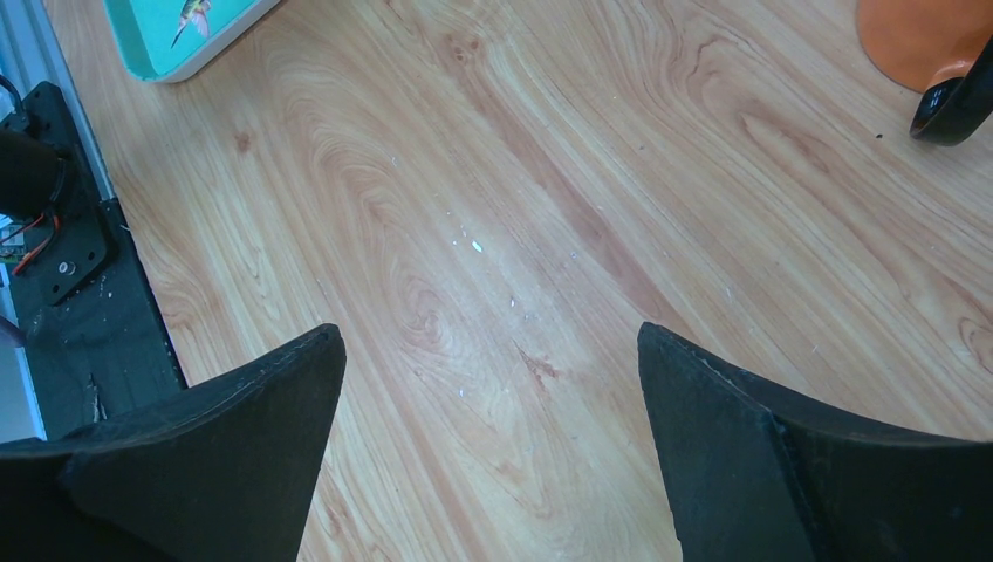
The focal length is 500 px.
Input: Say whether the arm needs to shift left or right to align with the orange mug at (925, 38).
Output: right
Input: sideways move needed to align with the black handle at (957, 102) (cm)? A rough figure will do. Count right as positive.
Output: +17
Input: Along the approach vector, what's the offset from the TCP to the orange mug at (925, 38) (cm)? A rough figure will do.
Output: 12
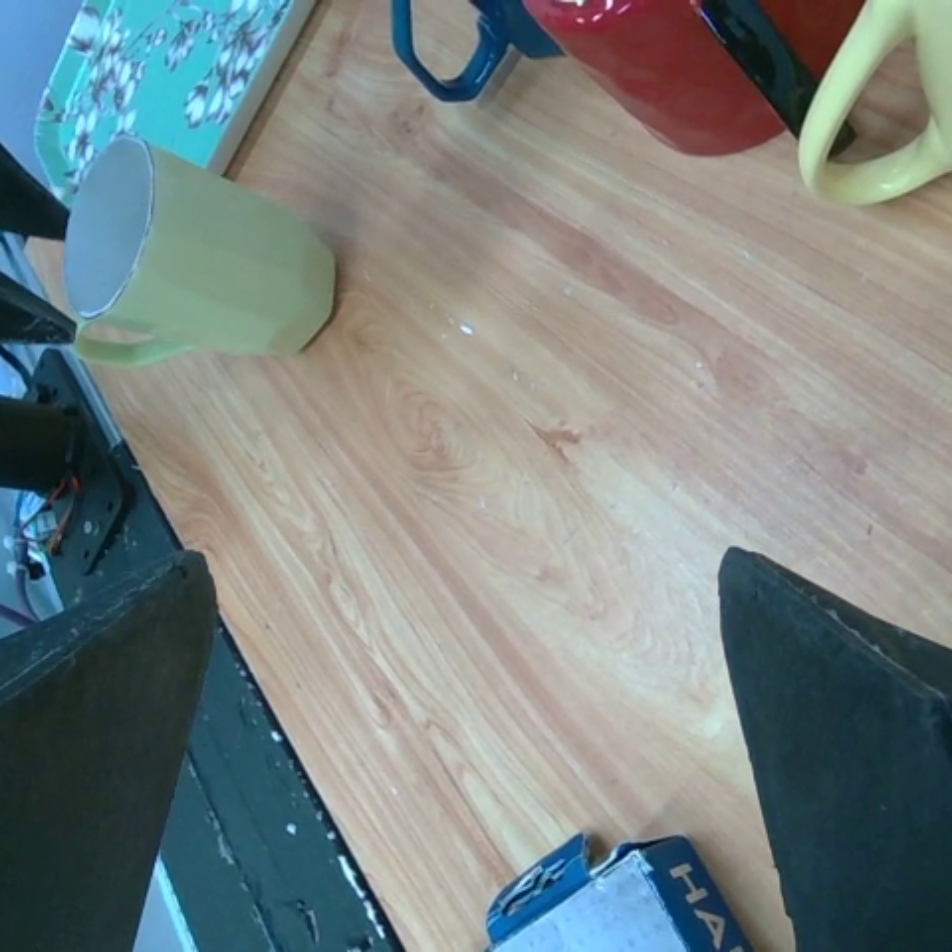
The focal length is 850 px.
Input: Say whether the arm needs to shift left or right to align with the handle at (863, 183).
Output: right
Input: Along the approach vector, what's the offset from the TCP to the handle at (863, 183) (cm)? A rough figure will do.
Output: 15
